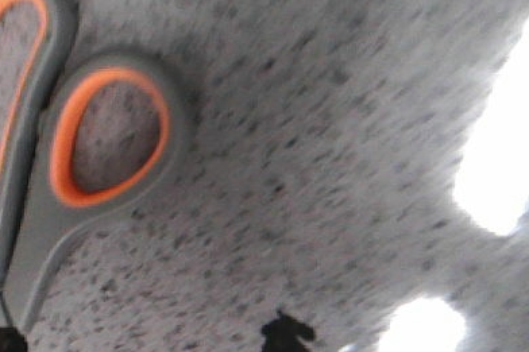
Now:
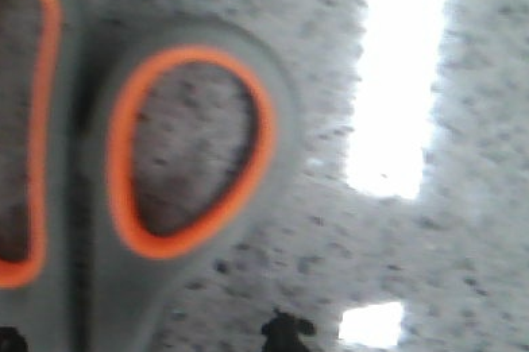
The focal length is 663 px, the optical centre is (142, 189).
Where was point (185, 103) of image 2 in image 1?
[126, 108]
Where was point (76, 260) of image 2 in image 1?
[21, 193]
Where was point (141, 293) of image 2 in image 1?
[55, 226]
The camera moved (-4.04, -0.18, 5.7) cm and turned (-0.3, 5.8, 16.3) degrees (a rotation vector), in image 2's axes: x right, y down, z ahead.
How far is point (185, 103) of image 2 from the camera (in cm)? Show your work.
Match in image 1: (126, 108)
Lens distortion: small
Corrected for the turn = (126, 108) rotated by (0.3, -5.8, -16.3) degrees = (36, 121)
Parallax in x = 36 − 185 = -149 px
Pixels from centre = 36 − 142 = -106 px
Depth = (focal length × move right − pixels from centre × move ahead) ÷ parallax = (663 × (-4.04) − (-106) × 5.7) ÷ (-149) = (-2678.52 − (-604.2)) ÷ (-149) = -2074.32 ÷ (-149) = 13.9 cm
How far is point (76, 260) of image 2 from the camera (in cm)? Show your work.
Match in image 1: (21, 193)
Lens distortion: small
Corrected for the turn = (21, 193) rotated by (0.3, -5.8, -16.3) degrees = (-43, 234)
Parallax in x = -43 − 76 = -119 px
Pixels from centre = -43 − 142 = -185 px
Depth = (focal length × move right − pixels from centre × move ahead) ÷ parallax = (663 × (-4.04) − (-185) × 5.7) ÷ (-119) = (-2678.52 − (-1054.5)) ÷ (-119) = -1624.02 ÷ (-119) = 13.6 cm
